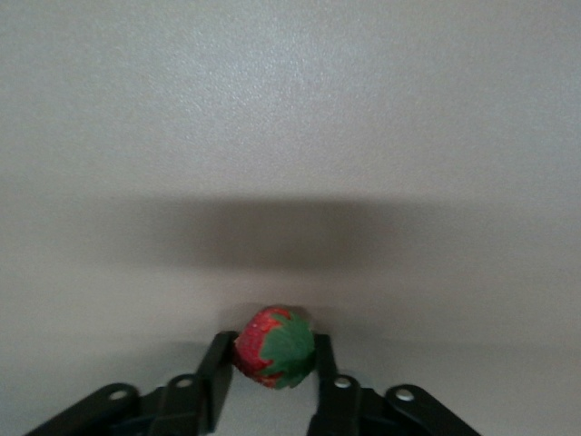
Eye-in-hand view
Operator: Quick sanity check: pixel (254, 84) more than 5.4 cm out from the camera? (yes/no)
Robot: Yes
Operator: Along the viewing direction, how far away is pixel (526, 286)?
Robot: About 15.3 cm.
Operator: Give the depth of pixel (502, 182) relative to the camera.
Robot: About 14.4 cm from the camera.
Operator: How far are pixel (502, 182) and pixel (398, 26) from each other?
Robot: Roughly 7.5 cm.
